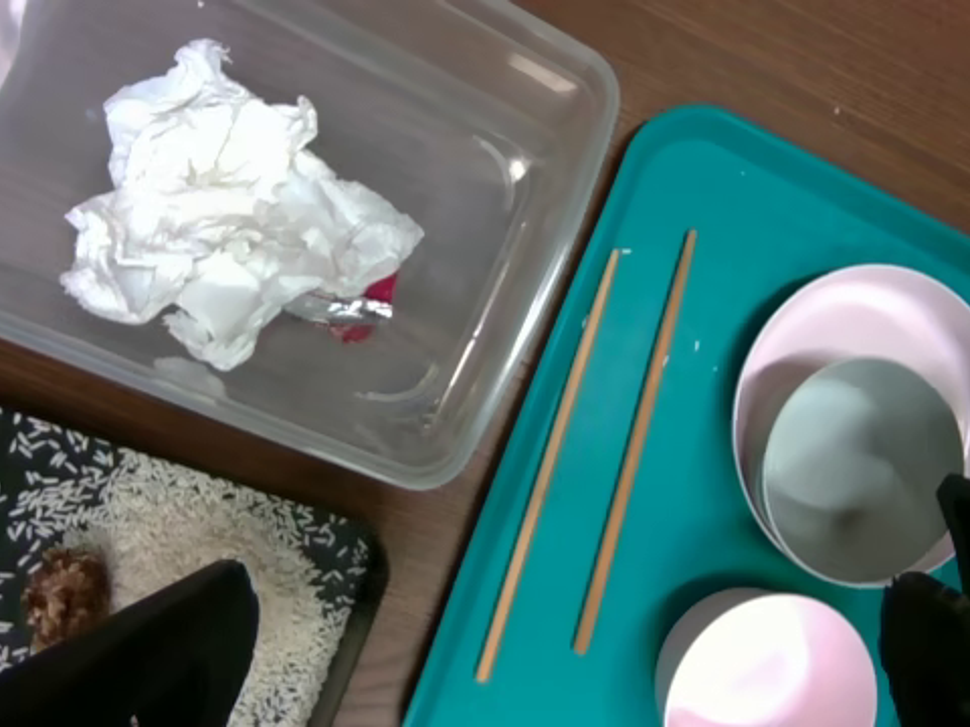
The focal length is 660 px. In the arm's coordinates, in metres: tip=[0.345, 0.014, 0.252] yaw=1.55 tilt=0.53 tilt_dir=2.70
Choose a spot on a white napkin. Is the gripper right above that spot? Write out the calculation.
White napkin: at (231, 229)
Going straight down, the gripper lands at: (458, 444)
Offset right in the picture ≈ -0.097 m
Offset up in the picture ≈ 0.092 m
Picture right, in the arm's axes = (cos(yaw), sin(yaw)) = (cos(1.55), sin(1.55)) = (0.021, 1.000)
Picture up, in the arm's axes = (-sin(yaw), cos(yaw)) = (-1.000, 0.021)
Move = offset right × picture right + offset up × picture up = -0.097 × (0.021, 1.000) + 0.092 × (-1.000, 0.021) = (-0.094, -0.095) m
New position = tip + move = (0.345, 0.014) + (-0.094, -0.095) = (0.251, -0.081) m
Distance to move = √((-0.094)² + (-0.095)²) = 0.134 m
Lined up (within 0.02 m)? 0.134 ≥ 0.02, so no
